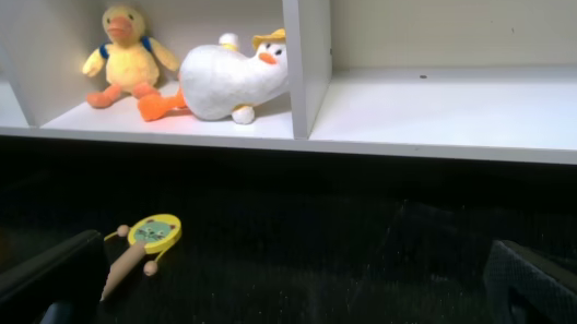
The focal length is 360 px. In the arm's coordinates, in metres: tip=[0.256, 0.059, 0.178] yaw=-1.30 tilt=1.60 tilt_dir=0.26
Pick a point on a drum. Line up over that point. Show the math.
Drum: pixel (149, 235)
Spot straight below the gripper: below the picture
Gap right in the picture ≈ -0.143 m
Gap up in the picture ≈ 0.180 m
Picture right, in the arm's axes = (cos(yaw), sin(yaw)) = (cos(-1.30), sin(-1.30)) = (0.267, -0.964)
Picture up, in the arm's axes = (-sin(yaw), cos(yaw)) = (0.964, 0.267)
Move = gap right × picture right + gap up × picture up = -0.143 × (0.267, -0.964) + 0.180 × (0.964, 0.267) = (0.135, 0.186) m
New position = tip + move = (0.256, 0.059) + (0.135, 0.186) = (0.391, 0.245) m
Length of the move = √(0.135² + 0.186²) = 0.230 m
Already lined up (within 0.02 m)? 0.230 ≥ 0.02, so no
